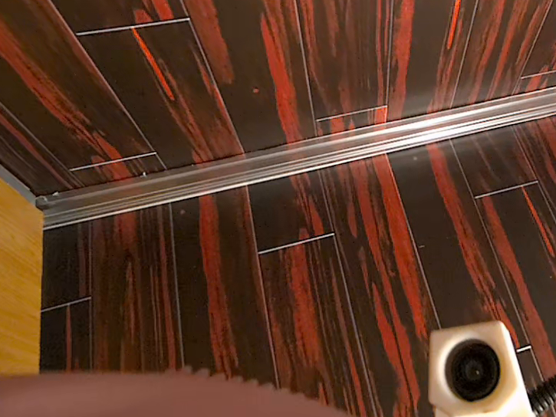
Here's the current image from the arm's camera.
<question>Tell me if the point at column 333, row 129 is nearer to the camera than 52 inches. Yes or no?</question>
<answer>yes</answer>
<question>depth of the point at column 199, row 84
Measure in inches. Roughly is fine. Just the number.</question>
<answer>26</answer>
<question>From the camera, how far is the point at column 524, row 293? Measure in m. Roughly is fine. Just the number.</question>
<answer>0.68</answer>
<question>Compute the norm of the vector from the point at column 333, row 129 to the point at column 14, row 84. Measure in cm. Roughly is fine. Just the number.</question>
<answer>39</answer>
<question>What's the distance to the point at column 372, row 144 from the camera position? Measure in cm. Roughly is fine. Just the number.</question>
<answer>81</answer>
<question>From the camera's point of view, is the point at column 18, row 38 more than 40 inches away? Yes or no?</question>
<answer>no</answer>
